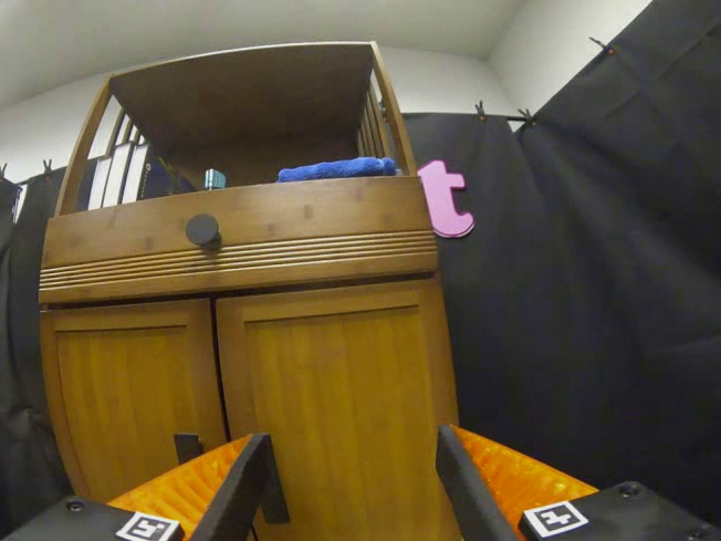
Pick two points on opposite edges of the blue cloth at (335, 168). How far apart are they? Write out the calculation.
True size ≈ 17.6 cm
Opposite edges: (279, 172), (395, 164)
Size in the image = √((395 − 279)² + (172 − 164)²) = 116 px
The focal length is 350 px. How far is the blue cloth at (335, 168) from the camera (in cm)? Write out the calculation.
Depth = focal length × true size ÷ size in the image = 350 × 17.6 ÷ 116 = 53.1 cm
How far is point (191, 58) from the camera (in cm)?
55.9
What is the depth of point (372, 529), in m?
0.364
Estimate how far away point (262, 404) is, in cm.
39.9
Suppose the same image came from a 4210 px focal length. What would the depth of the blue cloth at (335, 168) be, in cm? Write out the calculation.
Depth = focal length × true size ÷ size in the image = 4210 × 17.6 ÷ 116 = 638.8 cm
